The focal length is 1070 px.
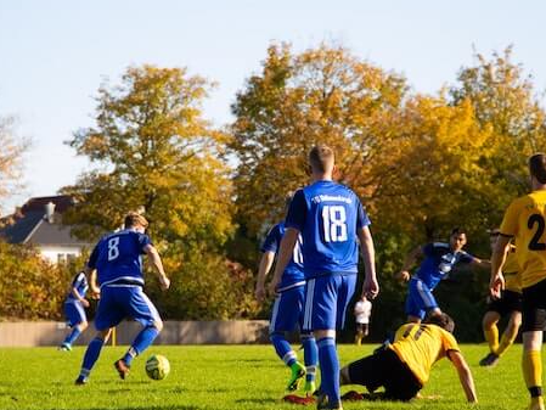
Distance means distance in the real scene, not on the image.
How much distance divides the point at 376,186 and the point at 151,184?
9257 millimetres

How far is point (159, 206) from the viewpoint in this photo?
141 feet

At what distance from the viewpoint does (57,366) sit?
1665cm

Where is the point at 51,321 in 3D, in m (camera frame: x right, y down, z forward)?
(-7.92, 4.18, 38.08)

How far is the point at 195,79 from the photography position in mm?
44386

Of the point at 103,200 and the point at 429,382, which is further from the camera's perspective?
the point at 103,200

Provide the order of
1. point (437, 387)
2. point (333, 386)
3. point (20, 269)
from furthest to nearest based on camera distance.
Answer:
point (20, 269)
point (437, 387)
point (333, 386)

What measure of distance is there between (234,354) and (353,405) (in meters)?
12.5

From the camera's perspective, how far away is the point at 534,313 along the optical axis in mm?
9504

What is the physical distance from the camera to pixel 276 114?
44.2 m

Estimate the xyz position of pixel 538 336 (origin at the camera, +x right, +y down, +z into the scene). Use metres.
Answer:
(2.32, 1.15, 9.48)

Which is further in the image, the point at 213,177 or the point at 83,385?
the point at 213,177

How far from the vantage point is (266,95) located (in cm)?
4506

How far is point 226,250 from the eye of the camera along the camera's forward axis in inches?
2055

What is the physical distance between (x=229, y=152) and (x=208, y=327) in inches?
339

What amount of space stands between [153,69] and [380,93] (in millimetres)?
9509

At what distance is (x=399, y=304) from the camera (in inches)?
1767

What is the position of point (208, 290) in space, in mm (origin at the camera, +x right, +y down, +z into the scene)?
(-2481, 3274, 41101)

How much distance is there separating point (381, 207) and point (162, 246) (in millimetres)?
9202

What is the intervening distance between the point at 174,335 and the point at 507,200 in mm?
15230

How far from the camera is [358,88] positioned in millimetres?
44973

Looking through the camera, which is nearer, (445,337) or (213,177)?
(445,337)

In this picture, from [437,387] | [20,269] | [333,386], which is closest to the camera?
[333,386]
